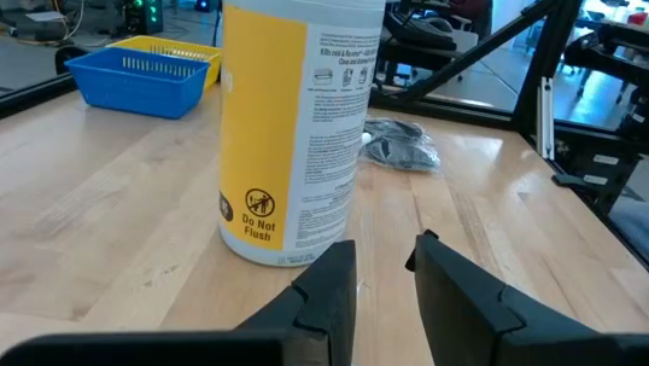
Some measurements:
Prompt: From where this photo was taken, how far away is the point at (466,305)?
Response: 6.8 centimetres

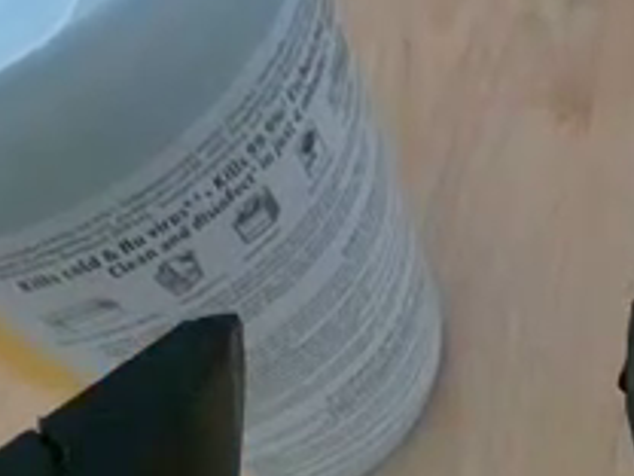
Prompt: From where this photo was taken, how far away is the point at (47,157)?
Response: 13.2 centimetres

